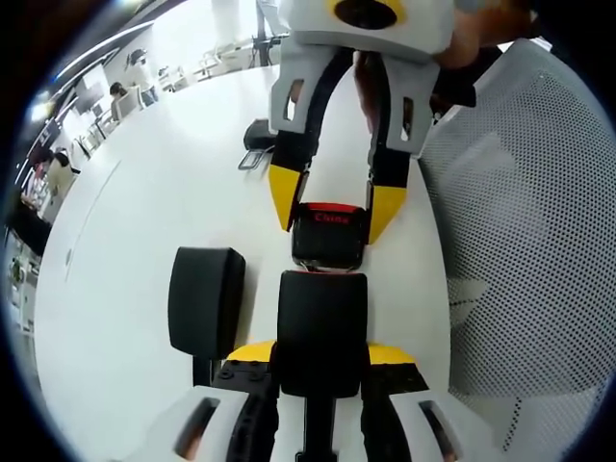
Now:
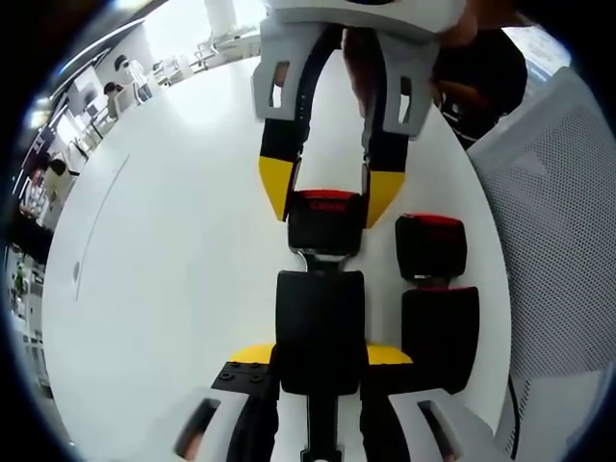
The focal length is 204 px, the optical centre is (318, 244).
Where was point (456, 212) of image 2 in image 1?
hidden
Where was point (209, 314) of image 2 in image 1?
[146, 285]
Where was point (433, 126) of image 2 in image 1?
hidden
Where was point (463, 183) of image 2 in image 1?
hidden
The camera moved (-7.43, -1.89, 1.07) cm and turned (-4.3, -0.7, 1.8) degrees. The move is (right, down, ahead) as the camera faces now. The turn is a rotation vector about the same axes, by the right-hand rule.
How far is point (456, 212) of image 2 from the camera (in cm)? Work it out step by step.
In image 1: hidden, so can't triangulate
Estimated depth ≈ 15.8 cm
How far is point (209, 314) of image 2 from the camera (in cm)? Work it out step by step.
In image 1: (146, 285)
Lens distortion: too large to triangulate
Estimated depth ≈ 12.8 cm
